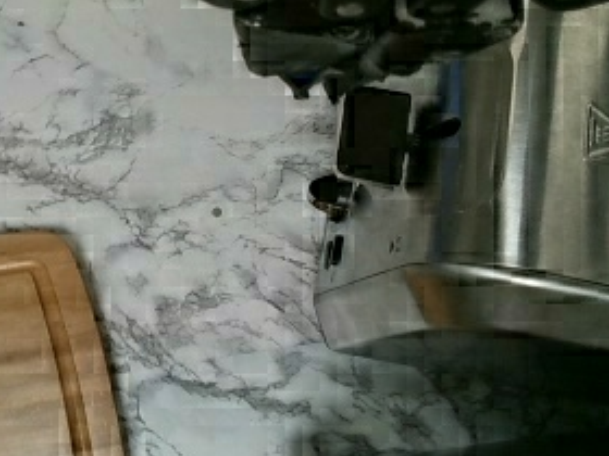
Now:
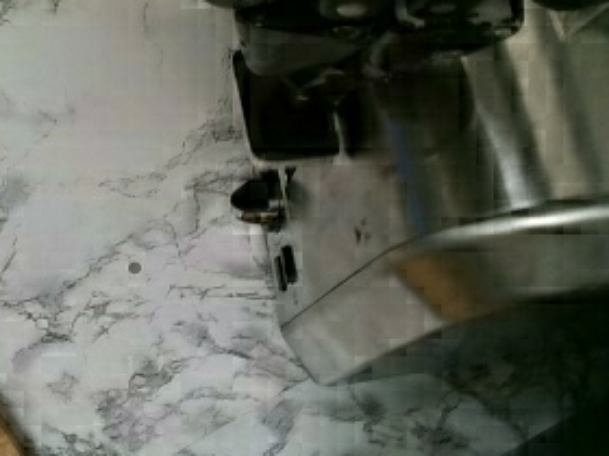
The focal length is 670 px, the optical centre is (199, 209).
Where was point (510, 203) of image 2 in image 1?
[500, 261]
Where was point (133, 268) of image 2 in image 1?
[215, 212]
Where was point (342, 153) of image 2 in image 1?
[401, 186]
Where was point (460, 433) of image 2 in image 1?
[427, 424]
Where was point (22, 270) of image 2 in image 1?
[132, 185]
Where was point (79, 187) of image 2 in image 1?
[194, 135]
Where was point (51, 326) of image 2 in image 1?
[140, 235]
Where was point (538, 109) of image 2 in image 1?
[545, 204]
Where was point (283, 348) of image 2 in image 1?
[311, 312]
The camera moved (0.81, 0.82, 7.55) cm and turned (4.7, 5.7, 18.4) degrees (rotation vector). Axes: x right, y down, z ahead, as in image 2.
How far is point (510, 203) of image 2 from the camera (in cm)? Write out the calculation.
Same point in image 1: (500, 261)
Lens distortion: small
Without the rotation = (500, 261) rotated by (-4.7, -5.7, -18.4) degrees = (435, 228)
Disparity in x = 435 - 510 = -75 px
Pixels from centre = 435 - 199 = 236 px
Depth = (focal length * move right - pixels from centre * move ahead) / disparity = (670 * 0.81 - 236 * 7.55) / (-75) = (542.7 - 1781.8) / (-75) = -1239.1 / (-75) = 16.5 cm
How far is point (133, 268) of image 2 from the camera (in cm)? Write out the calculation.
Same point in image 1: (215, 212)
Lens distortion: small
Without the rotation = (215, 212) rotated by (-4.7, -5.7, -18.4) degrees = (158, 272)
Disparity in x = 158 - 133 = 25 px
Pixels from centre = 158 - 199 = -41 px
Depth = (focal length * move right - pixels from centre * move ahead) / disparity = (670 * 0.81 - (-41) * 7.55) / 25 = (542.7 - (-309.55)) / 25 = 852.25 / 25 = 34.1 cm
